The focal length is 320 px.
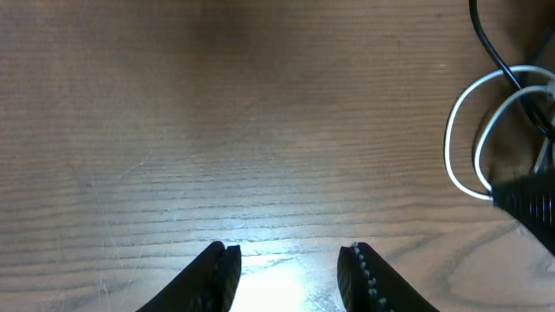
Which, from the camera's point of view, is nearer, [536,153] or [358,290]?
[358,290]

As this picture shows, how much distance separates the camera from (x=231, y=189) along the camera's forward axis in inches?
8.46

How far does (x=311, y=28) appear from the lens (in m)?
0.212

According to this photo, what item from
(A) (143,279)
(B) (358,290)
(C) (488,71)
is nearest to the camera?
(B) (358,290)

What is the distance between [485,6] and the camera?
0.758 ft

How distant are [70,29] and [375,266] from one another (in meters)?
0.209

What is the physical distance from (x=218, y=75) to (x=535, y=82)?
24.8 cm

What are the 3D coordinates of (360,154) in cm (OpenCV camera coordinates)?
(5.9, -0.1, 22.7)

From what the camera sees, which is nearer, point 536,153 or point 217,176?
point 217,176

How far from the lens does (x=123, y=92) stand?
197 mm

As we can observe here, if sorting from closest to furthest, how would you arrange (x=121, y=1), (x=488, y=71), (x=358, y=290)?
(x=358, y=290), (x=121, y=1), (x=488, y=71)

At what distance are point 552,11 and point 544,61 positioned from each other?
40 mm

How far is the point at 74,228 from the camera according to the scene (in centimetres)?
20.2

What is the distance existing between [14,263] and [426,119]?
285 mm

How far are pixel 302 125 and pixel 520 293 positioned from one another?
23.8cm

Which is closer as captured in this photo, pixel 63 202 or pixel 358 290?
pixel 358 290

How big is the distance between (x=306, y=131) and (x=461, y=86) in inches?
4.95

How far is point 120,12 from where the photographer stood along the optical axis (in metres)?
0.192

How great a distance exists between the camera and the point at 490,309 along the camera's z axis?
0.260 meters

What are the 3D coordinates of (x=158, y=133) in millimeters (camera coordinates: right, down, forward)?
(-74, -14, 203)

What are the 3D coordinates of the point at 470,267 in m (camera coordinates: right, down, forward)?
(0.155, 0.089, 0.252)

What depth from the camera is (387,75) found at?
0.224 metres

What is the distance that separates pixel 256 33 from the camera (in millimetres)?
206
